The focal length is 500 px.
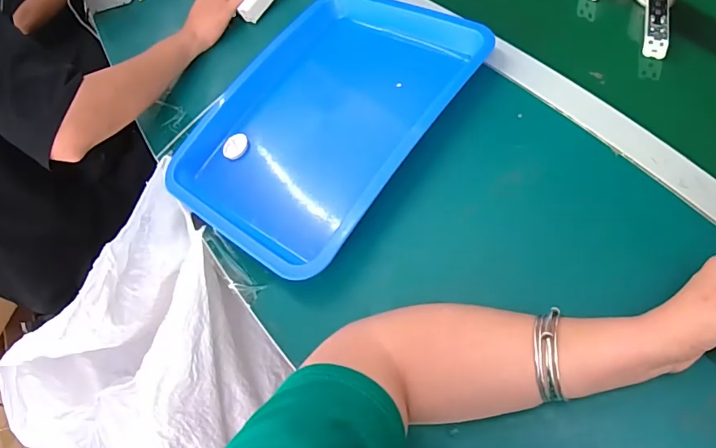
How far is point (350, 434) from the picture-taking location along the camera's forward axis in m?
0.243

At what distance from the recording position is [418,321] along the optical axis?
33.7cm

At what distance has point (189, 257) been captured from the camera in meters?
0.530

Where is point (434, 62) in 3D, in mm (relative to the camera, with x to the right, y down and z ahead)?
(78, -180, 533)

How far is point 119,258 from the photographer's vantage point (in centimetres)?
51.5

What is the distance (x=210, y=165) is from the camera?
56.3 cm

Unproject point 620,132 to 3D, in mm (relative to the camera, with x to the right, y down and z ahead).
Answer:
(247, -92, 426)

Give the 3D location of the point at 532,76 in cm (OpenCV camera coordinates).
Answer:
(17.9, -16.0, 49.1)

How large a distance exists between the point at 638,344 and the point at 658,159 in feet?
0.680

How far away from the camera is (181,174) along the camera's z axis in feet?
1.858

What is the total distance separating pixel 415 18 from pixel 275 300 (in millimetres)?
349

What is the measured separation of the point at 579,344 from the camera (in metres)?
0.302

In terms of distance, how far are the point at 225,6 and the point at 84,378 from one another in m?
0.583

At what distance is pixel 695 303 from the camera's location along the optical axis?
27.7 centimetres

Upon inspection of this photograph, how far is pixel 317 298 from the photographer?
45.2 cm

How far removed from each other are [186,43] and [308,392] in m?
0.585
